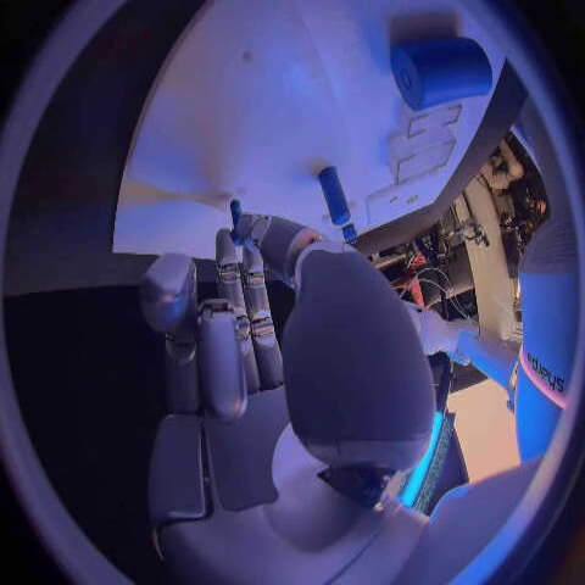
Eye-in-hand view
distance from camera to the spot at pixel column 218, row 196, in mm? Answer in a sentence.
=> The z-distance from the camera to the spot at pixel column 218, row 196 is 117 millimeters.
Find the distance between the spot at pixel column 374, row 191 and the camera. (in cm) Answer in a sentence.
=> The spot at pixel column 374, row 191 is at a depth of 18.7 centimeters.
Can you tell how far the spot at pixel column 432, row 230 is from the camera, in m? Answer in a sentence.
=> The camera is separated from the spot at pixel column 432, row 230 by 0.516 meters.
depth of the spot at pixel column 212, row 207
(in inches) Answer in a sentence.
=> Relative to the camera, the spot at pixel column 212, row 207 sits at a depth of 4.9 inches.
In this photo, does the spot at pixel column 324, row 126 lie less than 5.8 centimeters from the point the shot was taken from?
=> no
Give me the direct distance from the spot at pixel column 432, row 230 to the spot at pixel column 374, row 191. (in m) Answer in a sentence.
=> Measured point to point, the spot at pixel column 432, row 230 and the spot at pixel column 374, row 191 are 0.591 meters apart.
